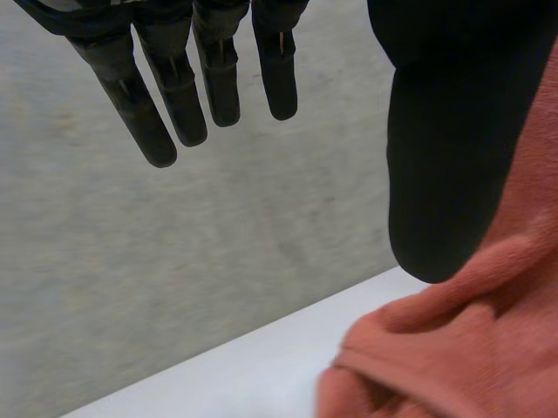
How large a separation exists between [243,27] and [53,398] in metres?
0.669

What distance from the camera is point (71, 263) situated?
19.74 inches

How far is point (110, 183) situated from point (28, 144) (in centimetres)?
12.3

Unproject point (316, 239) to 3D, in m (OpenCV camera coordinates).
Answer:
(0.066, 0.051, 0.628)

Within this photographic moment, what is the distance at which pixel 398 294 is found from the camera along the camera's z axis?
53.5 cm

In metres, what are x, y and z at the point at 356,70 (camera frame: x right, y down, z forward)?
(0.155, -0.288, 0.691)

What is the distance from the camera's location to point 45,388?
478 millimetres

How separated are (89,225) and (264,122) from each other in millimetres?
335

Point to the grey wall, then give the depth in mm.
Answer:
(131, 261), 527 mm

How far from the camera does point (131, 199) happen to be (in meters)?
0.536

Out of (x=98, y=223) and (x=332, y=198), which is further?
(x=332, y=198)

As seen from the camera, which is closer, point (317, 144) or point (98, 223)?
point (98, 223)

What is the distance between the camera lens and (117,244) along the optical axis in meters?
0.523

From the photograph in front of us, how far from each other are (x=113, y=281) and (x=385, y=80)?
0.639 meters

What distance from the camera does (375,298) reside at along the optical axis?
546mm

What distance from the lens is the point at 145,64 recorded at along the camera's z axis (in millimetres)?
556

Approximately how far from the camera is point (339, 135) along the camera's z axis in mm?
665
